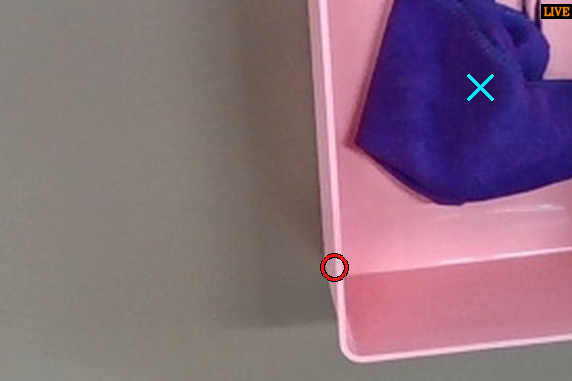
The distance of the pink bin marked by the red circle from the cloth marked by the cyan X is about 15.2 centimeters.
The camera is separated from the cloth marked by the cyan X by 52.1 centimeters.
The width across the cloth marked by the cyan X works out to 16.4 centimeters.
